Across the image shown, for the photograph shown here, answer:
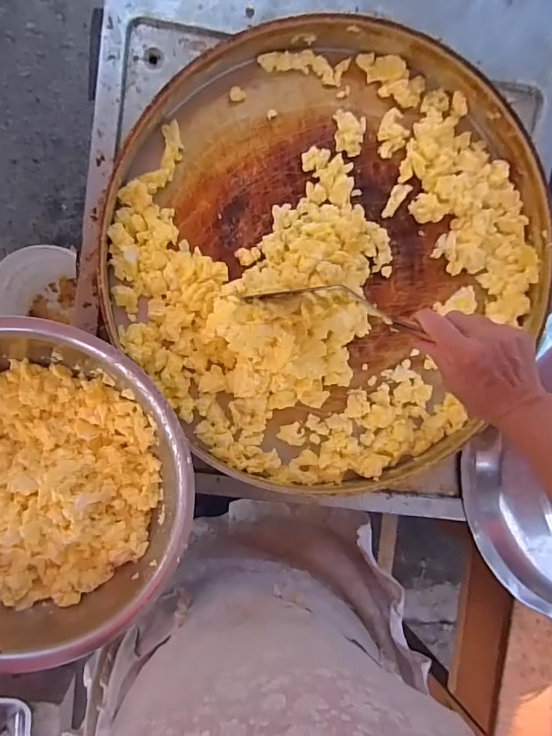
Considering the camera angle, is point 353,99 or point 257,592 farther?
point 353,99

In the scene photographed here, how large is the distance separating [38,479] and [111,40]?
1.812 feet

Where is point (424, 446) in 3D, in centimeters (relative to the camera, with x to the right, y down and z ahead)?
(18.9, 10.9, 64.5)

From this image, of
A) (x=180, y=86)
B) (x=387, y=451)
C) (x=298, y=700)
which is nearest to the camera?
(x=298, y=700)

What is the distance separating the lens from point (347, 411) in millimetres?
641

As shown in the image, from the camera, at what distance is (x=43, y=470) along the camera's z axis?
546 mm

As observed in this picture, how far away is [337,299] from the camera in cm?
62.1

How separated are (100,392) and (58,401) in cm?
5.9

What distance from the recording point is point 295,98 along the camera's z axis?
0.637 metres

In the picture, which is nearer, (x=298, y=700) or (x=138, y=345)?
(x=298, y=700)

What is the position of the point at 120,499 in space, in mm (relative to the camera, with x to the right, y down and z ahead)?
(-204, 172, 573)

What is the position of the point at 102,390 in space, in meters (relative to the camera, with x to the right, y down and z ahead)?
(-0.222, 0.031, 0.574)

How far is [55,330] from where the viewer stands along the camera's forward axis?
508mm

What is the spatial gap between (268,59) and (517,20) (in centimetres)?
34.6

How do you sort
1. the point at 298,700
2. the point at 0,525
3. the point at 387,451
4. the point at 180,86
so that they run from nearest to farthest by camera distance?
the point at 298,700, the point at 0,525, the point at 180,86, the point at 387,451

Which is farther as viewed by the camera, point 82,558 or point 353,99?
point 353,99

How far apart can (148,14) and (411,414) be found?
0.604 meters

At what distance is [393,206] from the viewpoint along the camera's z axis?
2.150ft

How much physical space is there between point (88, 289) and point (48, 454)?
225 mm

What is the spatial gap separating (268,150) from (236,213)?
0.274ft

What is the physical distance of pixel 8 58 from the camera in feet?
3.962

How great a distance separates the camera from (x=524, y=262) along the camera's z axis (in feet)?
2.212

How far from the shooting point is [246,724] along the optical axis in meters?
0.232
